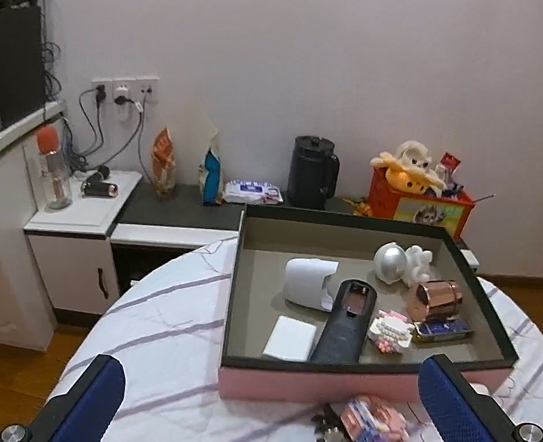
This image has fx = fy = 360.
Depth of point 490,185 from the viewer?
About 1.30 m
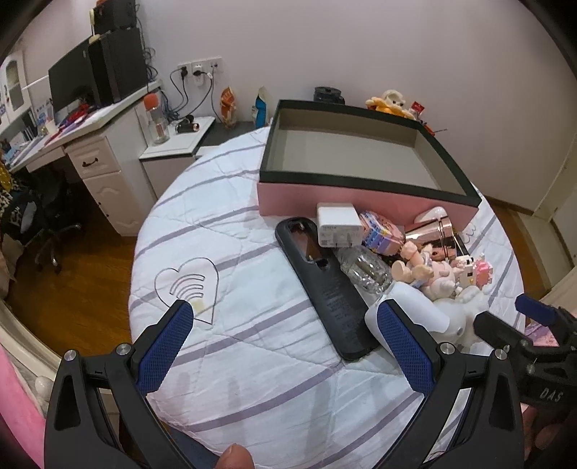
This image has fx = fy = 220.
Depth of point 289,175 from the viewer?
About 0.21 m
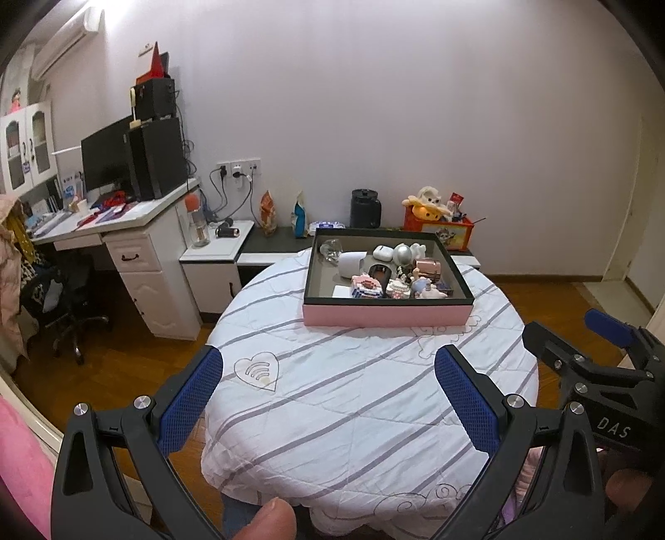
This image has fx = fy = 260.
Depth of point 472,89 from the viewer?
About 0.91 m
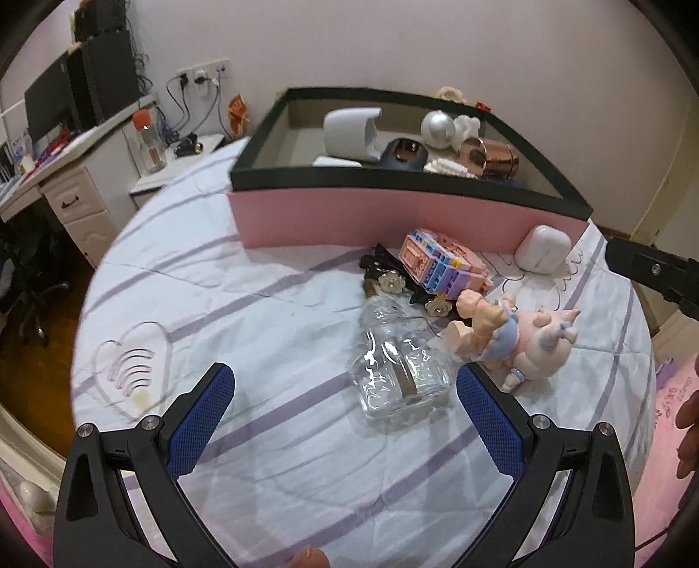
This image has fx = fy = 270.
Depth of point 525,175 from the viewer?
About 0.23 m
